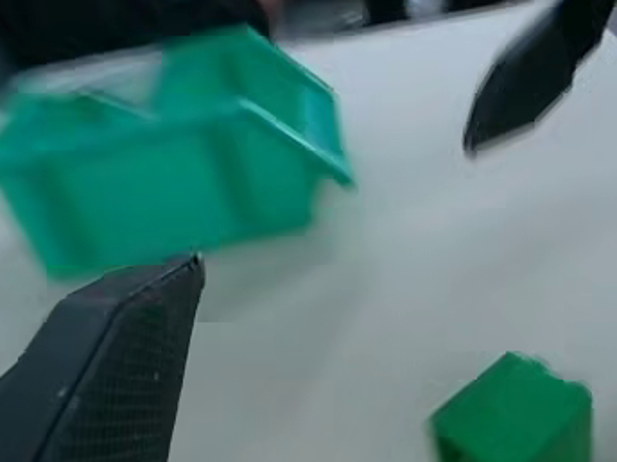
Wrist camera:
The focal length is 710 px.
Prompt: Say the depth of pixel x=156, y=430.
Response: The camera is 0.084 m from pixel x=156, y=430.

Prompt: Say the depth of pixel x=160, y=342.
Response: The camera is 0.086 m from pixel x=160, y=342.

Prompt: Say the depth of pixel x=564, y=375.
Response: The camera is 0.247 m from pixel x=564, y=375.

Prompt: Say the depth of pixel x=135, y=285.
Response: The camera is 0.084 m from pixel x=135, y=285.

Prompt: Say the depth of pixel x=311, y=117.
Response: The camera is 0.453 m from pixel x=311, y=117.

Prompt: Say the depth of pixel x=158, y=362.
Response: The camera is 0.085 m from pixel x=158, y=362.

